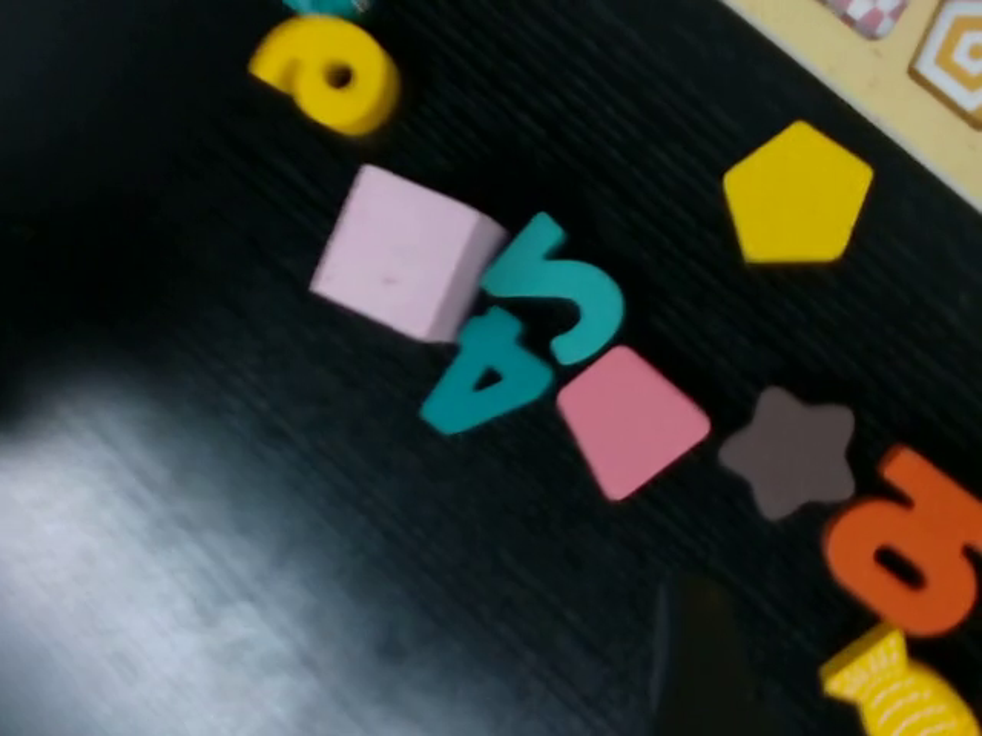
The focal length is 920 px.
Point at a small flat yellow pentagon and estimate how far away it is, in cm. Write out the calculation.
Position in the image: (797, 192)
Edge pixels: (795, 121), (801, 262)
Size in the image = √((801 - 795)² + (262 - 121)²) = 141 px
Physical size ≈ 3.5 cm
Distance = focal length · physical size / size in the image = 920 · 3.5 / 141 = 22.8 cm
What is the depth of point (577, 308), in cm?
25.1
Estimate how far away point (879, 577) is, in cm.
23.4
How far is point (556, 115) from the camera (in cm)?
25.1
